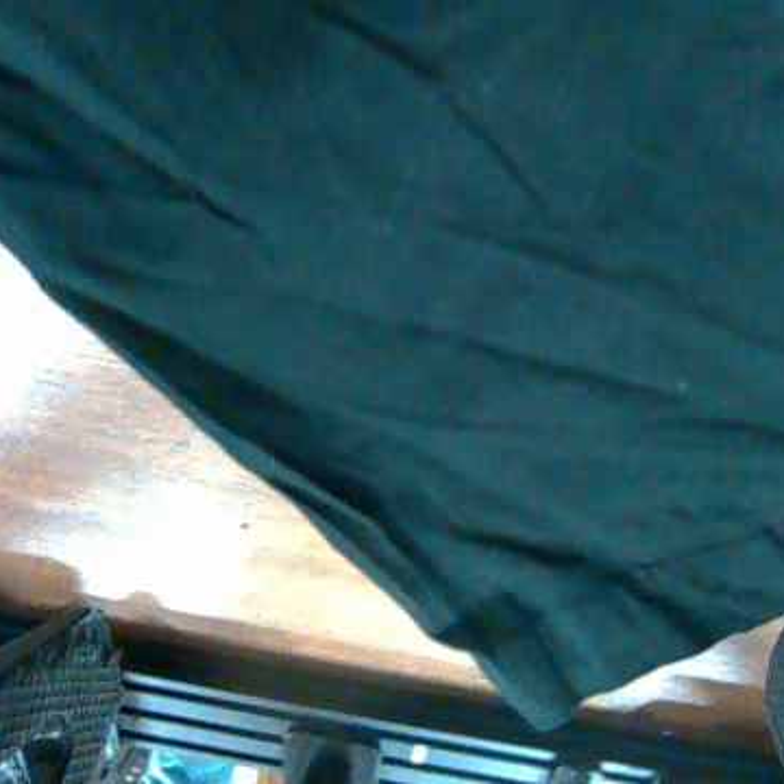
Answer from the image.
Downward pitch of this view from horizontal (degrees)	59
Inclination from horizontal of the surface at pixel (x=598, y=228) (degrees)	1
